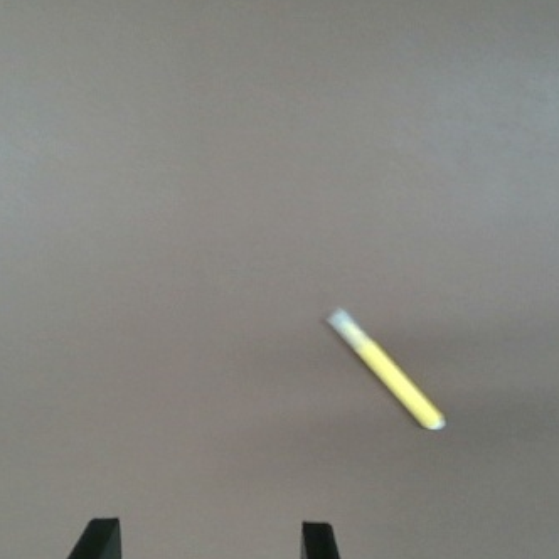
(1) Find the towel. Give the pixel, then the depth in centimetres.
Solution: I'd need a view that shows the towel, and this one doesn't.
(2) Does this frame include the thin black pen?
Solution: No.
